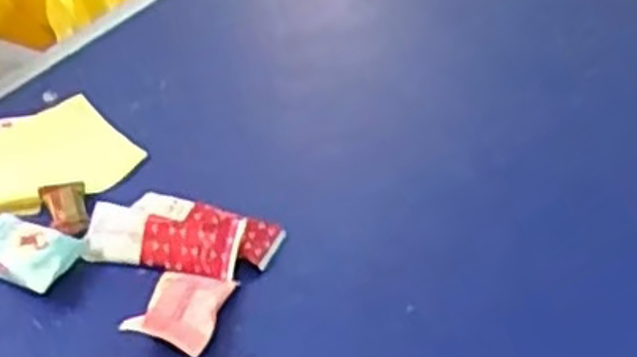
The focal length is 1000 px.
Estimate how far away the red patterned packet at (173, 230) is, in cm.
58.3
